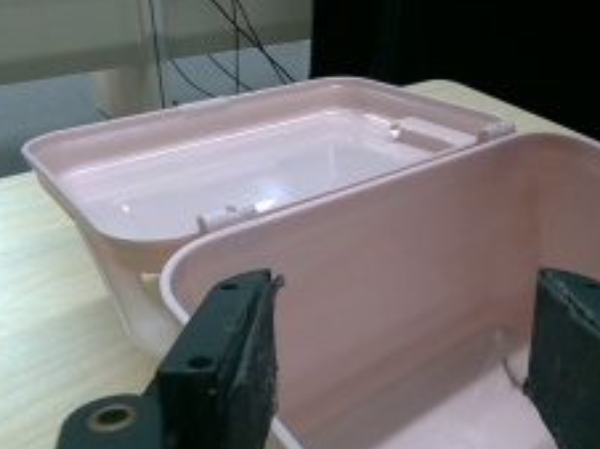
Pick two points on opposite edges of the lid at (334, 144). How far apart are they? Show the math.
True size ≈ 22.5 cm
Edge pixels: (56, 201), (488, 114)
Size in pixels = √((488 − 56)² + (201 − 114)²) = 441 px
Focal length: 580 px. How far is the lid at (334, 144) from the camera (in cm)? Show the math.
Distance from the camera = focal length × true size ÷ size in pixels = 580 × 22.5 ÷ 441 = 29.6 cm
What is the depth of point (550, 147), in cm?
29.5
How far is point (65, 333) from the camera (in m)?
0.326
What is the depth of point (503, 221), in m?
0.314
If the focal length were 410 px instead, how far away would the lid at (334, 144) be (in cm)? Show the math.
Distance from the camera = focal length × true size ÷ size in pixels = 410 × 22.5 ÷ 441 = 20.9 cm
